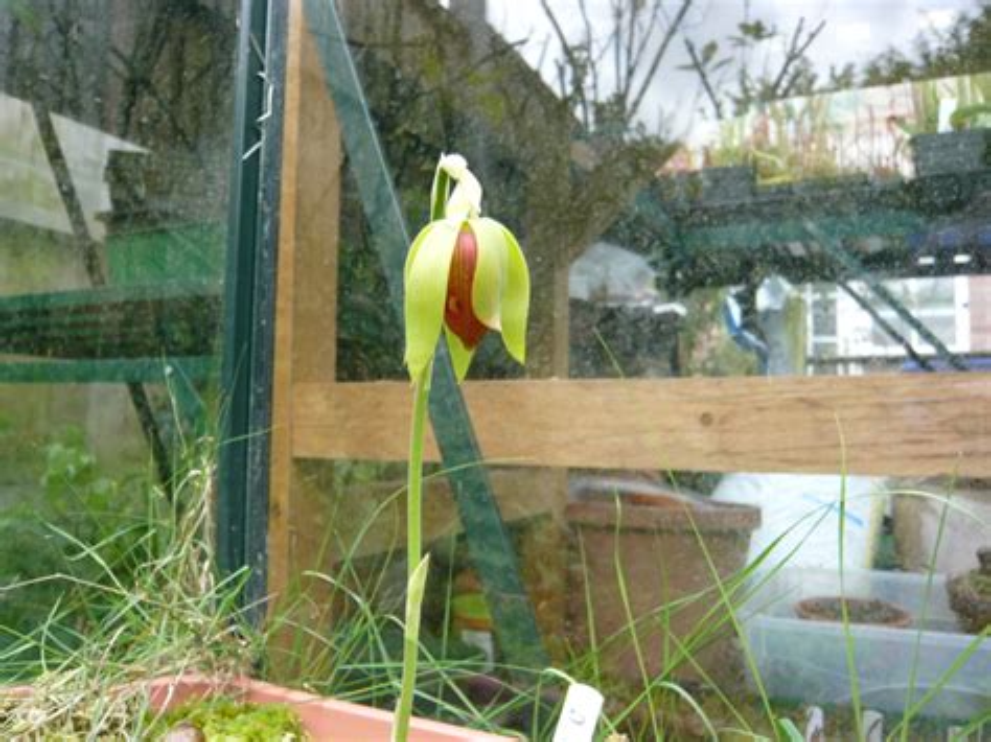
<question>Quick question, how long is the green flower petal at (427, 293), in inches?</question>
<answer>Estimated 2in.</answer>
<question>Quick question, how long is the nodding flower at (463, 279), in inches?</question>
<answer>Estimated 3in.</answer>
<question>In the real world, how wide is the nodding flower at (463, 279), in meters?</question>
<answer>That'd be about 0.04m.</answer>
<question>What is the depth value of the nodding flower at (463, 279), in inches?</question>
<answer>Depth: 15in.</answer>
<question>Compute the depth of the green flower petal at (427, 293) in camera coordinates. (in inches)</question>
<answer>Depth: 15in.</answer>
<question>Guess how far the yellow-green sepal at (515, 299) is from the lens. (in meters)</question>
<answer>It's roughly 0.39m from the lens.</answer>
